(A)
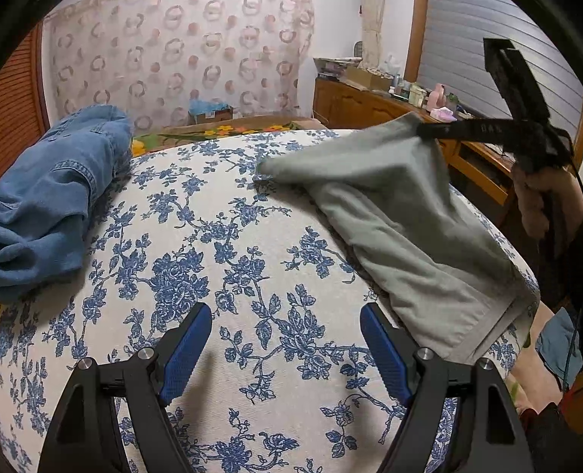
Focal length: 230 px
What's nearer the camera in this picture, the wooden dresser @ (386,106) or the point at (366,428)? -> the point at (366,428)
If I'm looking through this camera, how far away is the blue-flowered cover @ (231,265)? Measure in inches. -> 6.8 inches
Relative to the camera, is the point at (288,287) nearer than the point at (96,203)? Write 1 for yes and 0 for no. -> 1
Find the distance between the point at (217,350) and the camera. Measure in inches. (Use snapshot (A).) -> 4.9 inches
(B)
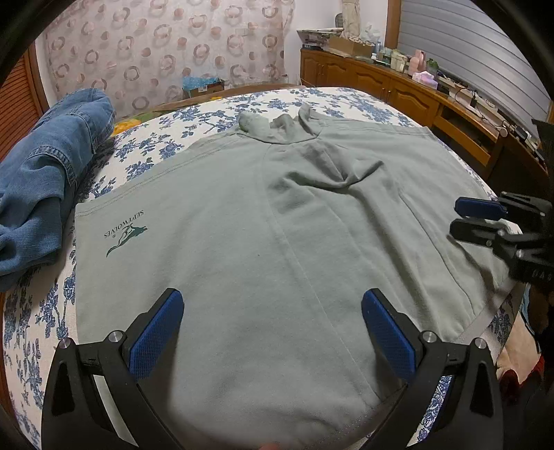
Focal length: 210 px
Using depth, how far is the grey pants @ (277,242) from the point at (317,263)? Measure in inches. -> 1.1 inches
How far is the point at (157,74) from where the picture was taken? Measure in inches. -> 49.2 inches
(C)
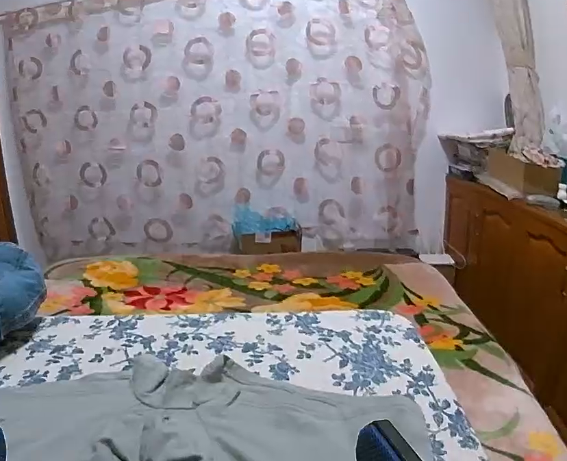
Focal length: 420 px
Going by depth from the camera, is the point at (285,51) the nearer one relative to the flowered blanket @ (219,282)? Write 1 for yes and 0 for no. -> 0
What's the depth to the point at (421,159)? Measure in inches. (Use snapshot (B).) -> 7.8 inches
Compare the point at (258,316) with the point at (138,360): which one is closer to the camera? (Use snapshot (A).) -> the point at (138,360)
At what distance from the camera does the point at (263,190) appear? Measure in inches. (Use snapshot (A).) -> 9.8 inches
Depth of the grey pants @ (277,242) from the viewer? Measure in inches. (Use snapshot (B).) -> 5.2 inches
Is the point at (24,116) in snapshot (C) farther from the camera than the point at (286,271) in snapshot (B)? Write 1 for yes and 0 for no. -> 1
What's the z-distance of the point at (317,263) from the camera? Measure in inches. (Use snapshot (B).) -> 4.9 inches
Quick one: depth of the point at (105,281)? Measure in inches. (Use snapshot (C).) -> 50.7 inches
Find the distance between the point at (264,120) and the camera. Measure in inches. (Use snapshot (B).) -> 8.6 inches
